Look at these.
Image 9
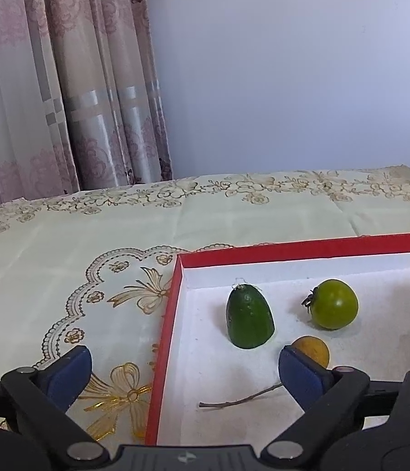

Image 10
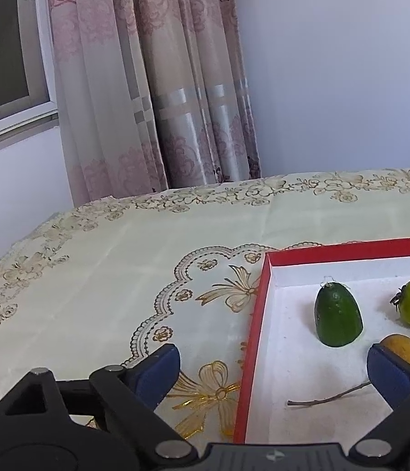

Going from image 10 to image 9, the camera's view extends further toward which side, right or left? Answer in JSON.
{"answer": "right"}
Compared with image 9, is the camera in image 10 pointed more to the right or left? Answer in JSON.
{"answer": "left"}
